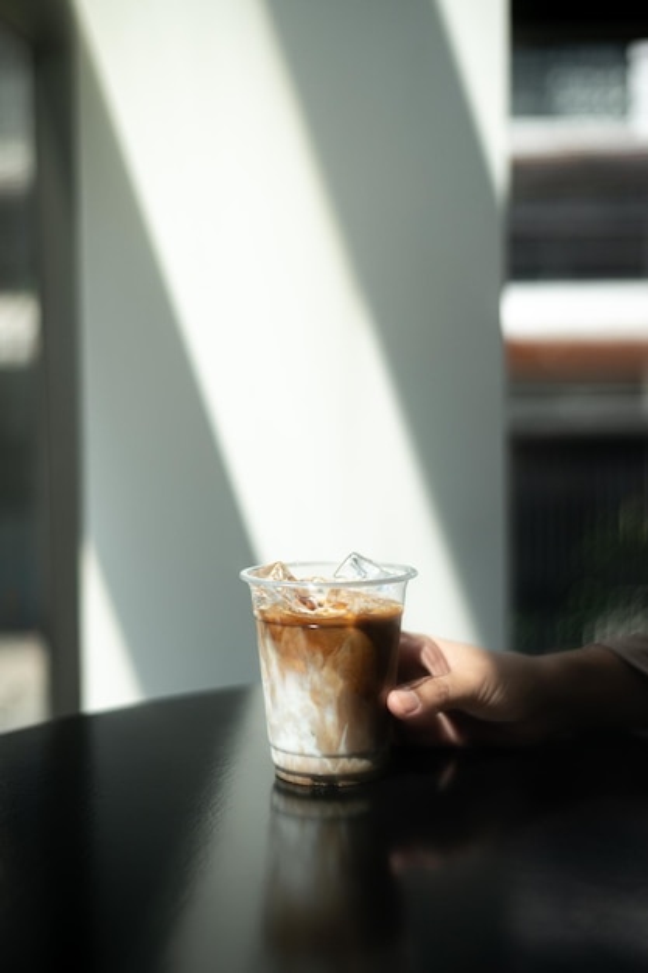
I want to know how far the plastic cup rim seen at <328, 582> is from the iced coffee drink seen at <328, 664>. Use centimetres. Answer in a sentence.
The straight-line distance between the plastic cup rim seen at <328, 582> and the iced coffee drink seen at <328, 664> is 4.2cm.
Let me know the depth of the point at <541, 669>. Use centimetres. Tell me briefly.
The depth at the point at <541, 669> is 92.2cm.
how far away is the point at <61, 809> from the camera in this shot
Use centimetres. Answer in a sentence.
In this image, the depth of the point at <61, 809> is roughly 81.6cm.
